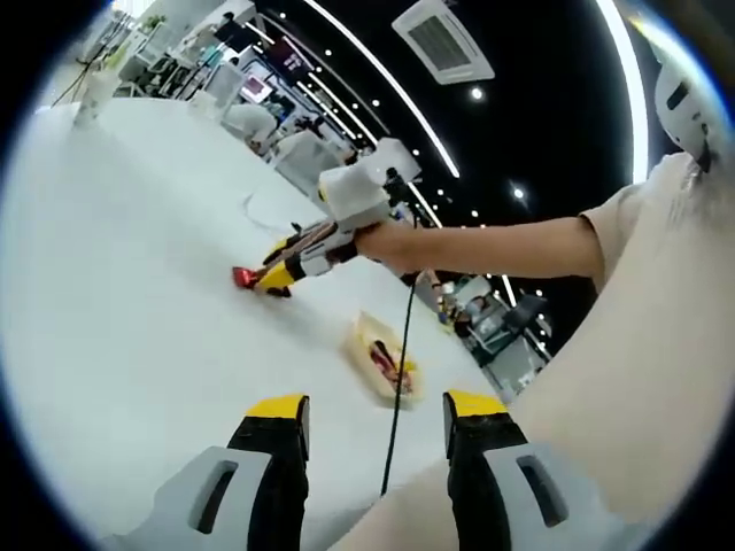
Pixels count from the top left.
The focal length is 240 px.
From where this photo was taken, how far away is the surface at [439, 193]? That's 496.8cm.
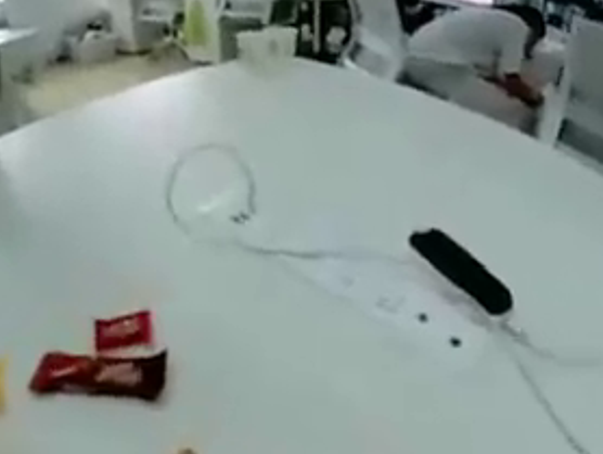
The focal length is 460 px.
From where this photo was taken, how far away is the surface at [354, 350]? That's 32.2cm.
